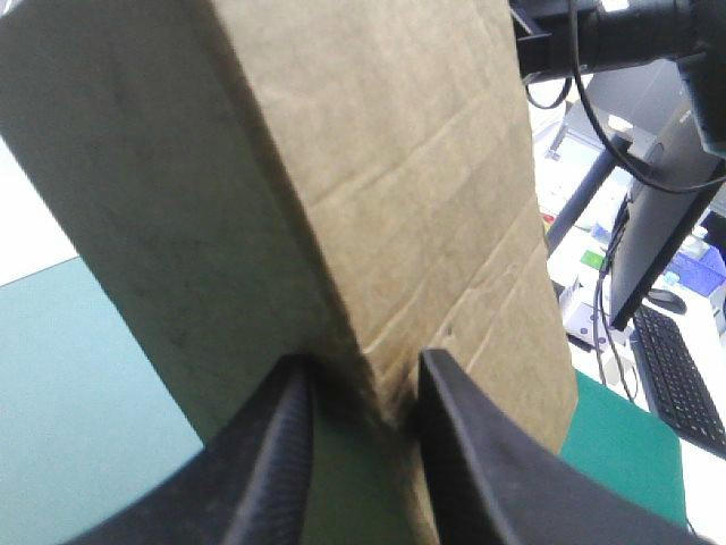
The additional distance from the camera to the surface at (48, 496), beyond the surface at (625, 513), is 36.6 cm.
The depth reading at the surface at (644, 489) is 69.0 cm.
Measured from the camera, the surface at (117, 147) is 10.7 cm away.
